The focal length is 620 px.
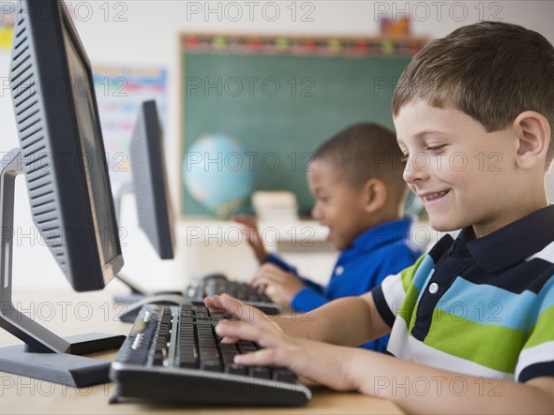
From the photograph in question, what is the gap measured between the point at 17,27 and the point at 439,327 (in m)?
0.65

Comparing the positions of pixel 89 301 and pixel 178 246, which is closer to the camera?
pixel 89 301

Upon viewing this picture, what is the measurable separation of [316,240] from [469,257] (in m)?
2.85

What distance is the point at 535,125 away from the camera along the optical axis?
0.86 m

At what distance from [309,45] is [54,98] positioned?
134 inches

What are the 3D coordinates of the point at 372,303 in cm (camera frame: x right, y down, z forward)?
(16, 16, 104)

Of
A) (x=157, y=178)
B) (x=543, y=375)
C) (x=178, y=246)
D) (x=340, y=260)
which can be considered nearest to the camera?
(x=543, y=375)

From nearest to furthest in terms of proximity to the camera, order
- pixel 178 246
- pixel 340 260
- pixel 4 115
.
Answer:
pixel 340 260 < pixel 4 115 < pixel 178 246

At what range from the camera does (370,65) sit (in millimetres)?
3924

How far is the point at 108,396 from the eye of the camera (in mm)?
594

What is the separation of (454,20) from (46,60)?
11.5 ft

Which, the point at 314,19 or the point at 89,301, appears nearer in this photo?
the point at 89,301

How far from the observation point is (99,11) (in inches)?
148

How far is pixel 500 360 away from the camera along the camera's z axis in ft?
2.41

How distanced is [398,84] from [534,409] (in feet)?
1.81

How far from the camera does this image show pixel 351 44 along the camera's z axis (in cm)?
391

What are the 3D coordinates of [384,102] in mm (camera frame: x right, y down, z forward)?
(689, -671, 3957)

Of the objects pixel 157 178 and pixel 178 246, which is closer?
pixel 157 178

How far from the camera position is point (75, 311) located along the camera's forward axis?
1.35m

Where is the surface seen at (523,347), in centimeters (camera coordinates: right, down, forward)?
(28, 16, 71)

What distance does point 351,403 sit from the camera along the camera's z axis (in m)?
0.58

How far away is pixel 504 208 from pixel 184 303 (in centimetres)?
61

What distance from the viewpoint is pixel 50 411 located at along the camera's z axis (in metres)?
0.56
